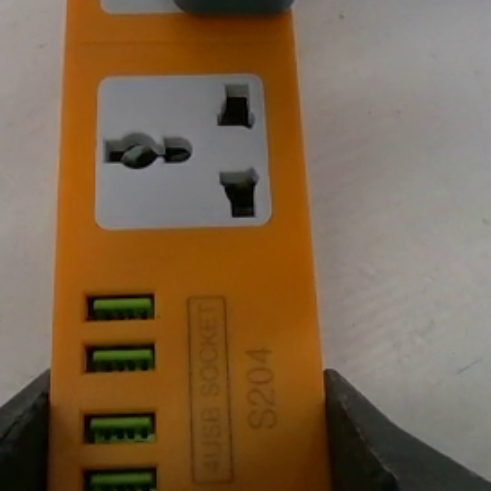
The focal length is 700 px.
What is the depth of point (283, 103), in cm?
14.2
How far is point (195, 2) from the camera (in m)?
0.14
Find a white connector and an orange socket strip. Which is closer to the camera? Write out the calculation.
White connector: pixel (182, 141), depth ≈ 13.9 cm
Orange socket strip: pixel (191, 446), depth ≈ 11.8 cm
Depths: 11.8 < 13.9
Answer: orange socket strip
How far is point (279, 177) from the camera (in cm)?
13.6
